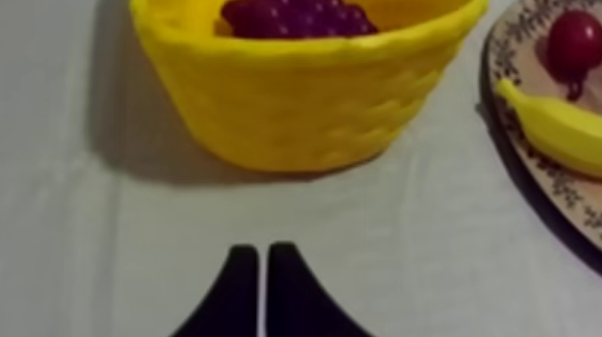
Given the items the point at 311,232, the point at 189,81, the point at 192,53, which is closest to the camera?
the point at 192,53

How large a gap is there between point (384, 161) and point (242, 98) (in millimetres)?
119

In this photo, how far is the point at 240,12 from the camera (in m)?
0.382

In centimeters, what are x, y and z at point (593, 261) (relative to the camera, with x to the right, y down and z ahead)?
(18.3, 5.8, 31.6)

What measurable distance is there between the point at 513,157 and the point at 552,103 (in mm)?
45

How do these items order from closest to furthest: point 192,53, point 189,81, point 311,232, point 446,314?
point 192,53
point 189,81
point 446,314
point 311,232

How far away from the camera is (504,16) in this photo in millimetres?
433

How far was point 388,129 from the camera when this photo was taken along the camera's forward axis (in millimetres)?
327

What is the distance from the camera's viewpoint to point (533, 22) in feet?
1.431

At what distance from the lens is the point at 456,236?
0.325 m

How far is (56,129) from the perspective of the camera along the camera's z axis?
1.160 ft

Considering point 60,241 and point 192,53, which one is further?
point 60,241

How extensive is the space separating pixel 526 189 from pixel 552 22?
0.492ft

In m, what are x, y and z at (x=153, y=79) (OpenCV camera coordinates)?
(-0.103, -0.062, 0.385)

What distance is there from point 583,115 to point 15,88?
396 mm

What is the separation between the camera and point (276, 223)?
0.322 m

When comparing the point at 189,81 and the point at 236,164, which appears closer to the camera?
the point at 189,81

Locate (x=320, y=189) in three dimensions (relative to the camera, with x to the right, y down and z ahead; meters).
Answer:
(0.011, 0.013, 0.338)

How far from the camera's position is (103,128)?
35.7 centimetres

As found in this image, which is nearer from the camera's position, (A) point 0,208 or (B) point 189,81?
(B) point 189,81

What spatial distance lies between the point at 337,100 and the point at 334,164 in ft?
0.211

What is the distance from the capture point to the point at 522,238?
325 mm

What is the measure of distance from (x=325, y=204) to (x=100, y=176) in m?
0.138
